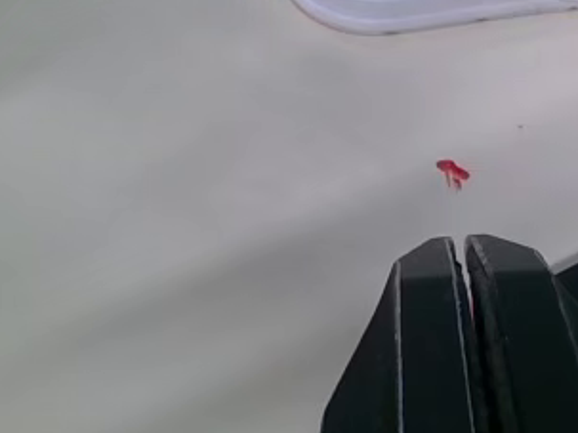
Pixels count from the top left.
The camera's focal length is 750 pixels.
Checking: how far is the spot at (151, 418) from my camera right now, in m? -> 0.214
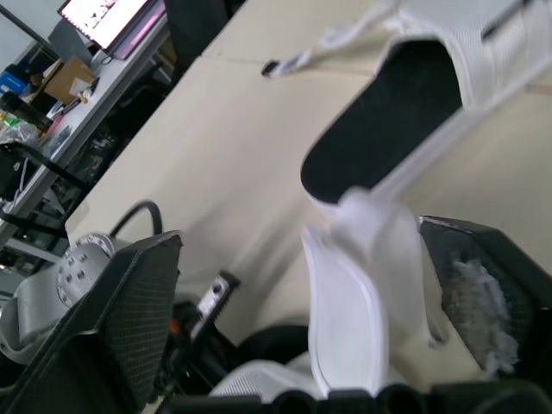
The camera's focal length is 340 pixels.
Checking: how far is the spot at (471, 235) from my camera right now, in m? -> 0.075
